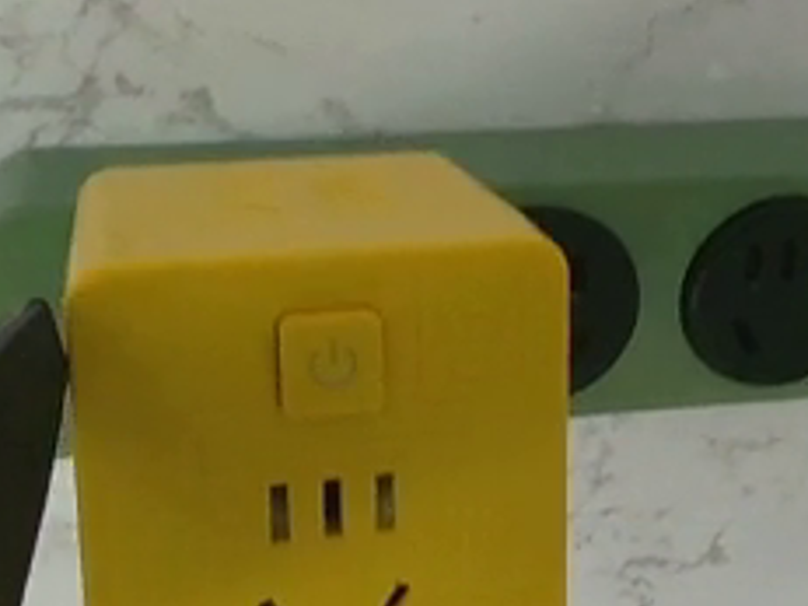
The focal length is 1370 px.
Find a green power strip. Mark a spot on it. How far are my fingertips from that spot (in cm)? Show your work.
Where the fingertips would meet: at (445, 352), depth ≈ 14.9 cm
Green power strip: at (666, 183), depth ≈ 23.2 cm
Ahead = object depth − fingertip depth = 23.2 − 14.9 = 8.3 cm
Right of the fingertips ≈ 3.6 cm
Down from the fingertips ≈ -1.7 cm
Distance = √(ahead² + right² + down²) = √(8.3² + 3.6² + (-1.7)²) = 9.2 cm
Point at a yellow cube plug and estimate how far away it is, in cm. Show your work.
Pixel: (316, 348)
Edge pixels: (74, 455), (563, 426)
Size in pixels = √((563 − 74)² + (455 − 426)²) = 490 px
True size ≈ 5.8 cm
Depth = focal length × true size ÷ size in pixels = 1370 × 5.8 ÷ 490 = 16.2 cm
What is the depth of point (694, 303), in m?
0.238
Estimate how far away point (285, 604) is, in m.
0.164
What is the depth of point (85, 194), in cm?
18.9
